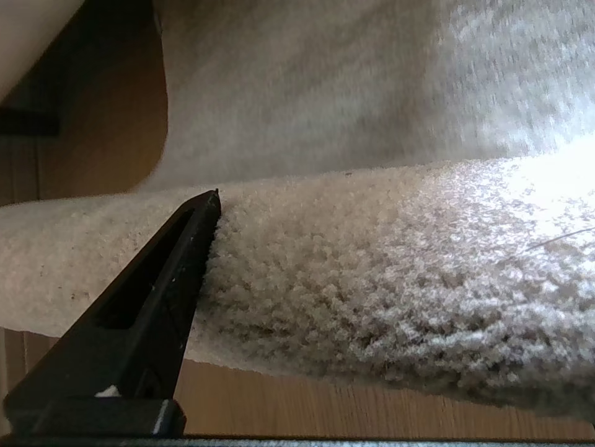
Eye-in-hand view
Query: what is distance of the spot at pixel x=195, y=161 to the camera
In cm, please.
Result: Looks like 38.0 cm.
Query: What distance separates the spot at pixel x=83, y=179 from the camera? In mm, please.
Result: Around 592 mm.
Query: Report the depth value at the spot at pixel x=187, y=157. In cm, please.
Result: I'd say 38.9 cm.
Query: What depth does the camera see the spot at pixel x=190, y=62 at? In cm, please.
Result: Close to 39.7 cm.
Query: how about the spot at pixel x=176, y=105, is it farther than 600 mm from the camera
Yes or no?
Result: no
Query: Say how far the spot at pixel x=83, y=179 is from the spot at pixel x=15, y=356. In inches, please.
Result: I get 11.6 in.
